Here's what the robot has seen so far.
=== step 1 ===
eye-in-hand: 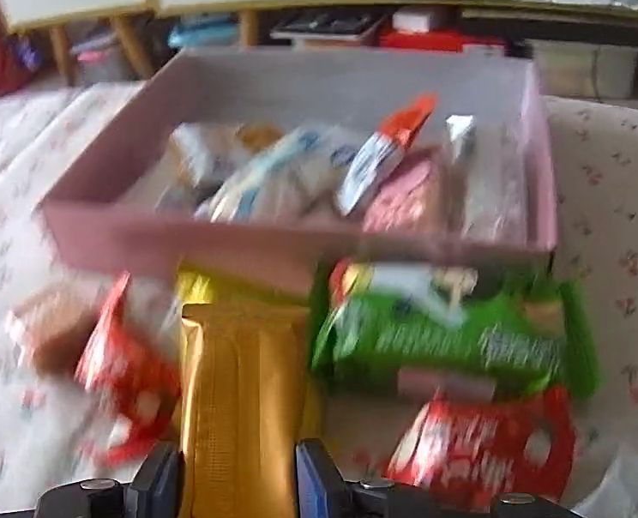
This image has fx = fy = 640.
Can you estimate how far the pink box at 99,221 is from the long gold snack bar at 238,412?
19.2 cm
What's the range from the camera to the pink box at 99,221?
30.4 cm
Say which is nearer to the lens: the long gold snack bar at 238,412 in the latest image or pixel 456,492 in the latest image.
the long gold snack bar at 238,412 in the latest image
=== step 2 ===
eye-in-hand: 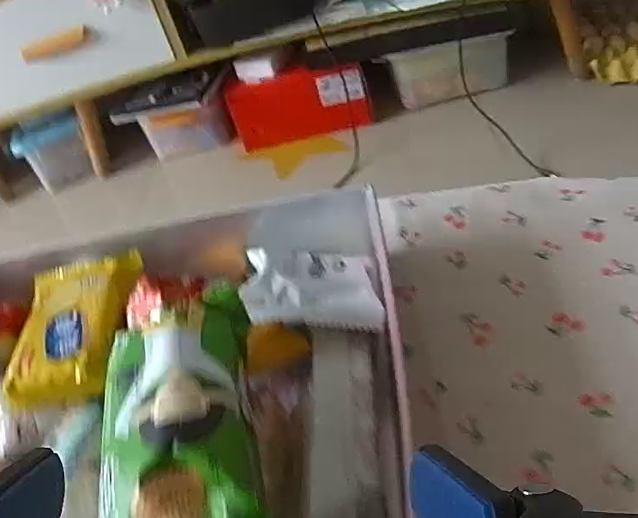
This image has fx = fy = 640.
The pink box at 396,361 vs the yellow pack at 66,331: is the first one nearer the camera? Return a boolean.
true
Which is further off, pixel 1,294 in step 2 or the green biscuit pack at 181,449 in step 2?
pixel 1,294 in step 2
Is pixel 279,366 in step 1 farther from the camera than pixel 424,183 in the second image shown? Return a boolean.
false
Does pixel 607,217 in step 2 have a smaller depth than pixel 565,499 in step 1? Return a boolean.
false
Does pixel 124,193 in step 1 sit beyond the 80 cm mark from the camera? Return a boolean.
false
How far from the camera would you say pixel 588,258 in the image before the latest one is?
31.2 cm
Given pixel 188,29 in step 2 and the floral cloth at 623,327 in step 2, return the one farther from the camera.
pixel 188,29 in step 2
